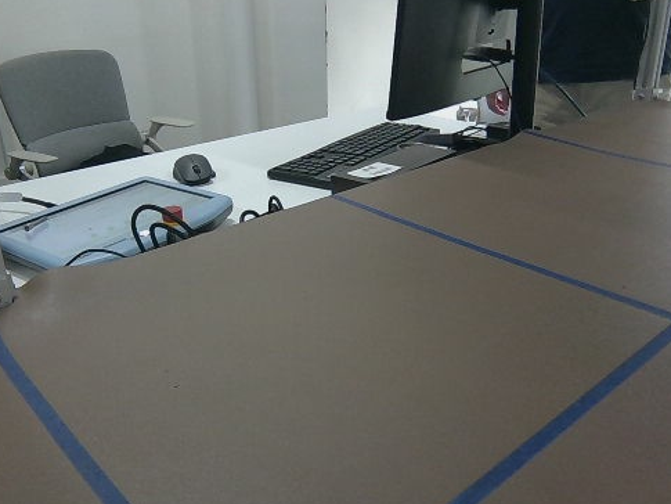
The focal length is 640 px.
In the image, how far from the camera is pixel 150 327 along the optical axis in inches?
19.18

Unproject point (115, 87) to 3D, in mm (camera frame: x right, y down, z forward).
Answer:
(-706, -527, 2036)

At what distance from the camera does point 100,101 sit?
1994 mm

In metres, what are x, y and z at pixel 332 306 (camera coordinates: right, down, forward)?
(-0.002, 0.044, 0.516)

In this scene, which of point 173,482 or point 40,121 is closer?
point 173,482

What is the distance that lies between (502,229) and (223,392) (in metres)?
0.367

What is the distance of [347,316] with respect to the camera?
0.501 m

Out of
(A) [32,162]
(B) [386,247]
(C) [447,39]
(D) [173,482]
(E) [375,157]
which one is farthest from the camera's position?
(A) [32,162]

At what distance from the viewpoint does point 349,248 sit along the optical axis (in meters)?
0.622

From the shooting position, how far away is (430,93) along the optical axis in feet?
3.211

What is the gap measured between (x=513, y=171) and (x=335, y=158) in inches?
15.78

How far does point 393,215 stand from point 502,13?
1.767ft

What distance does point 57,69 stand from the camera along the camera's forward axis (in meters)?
1.884

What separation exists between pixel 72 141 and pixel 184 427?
1.749 m

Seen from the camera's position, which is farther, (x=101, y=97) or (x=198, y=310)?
(x=101, y=97)

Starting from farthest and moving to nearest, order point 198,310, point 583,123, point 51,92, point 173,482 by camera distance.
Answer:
point 51,92, point 583,123, point 198,310, point 173,482

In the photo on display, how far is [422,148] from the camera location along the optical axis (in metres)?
1.059

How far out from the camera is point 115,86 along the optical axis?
6.680ft

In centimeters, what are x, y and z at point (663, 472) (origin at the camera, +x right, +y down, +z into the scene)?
(17.4, 11.7, 34.7)

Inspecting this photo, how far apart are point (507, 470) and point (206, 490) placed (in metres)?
0.160

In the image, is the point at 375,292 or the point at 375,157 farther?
the point at 375,157

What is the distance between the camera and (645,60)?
1176 millimetres

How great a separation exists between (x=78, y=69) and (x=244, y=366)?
5.833 feet
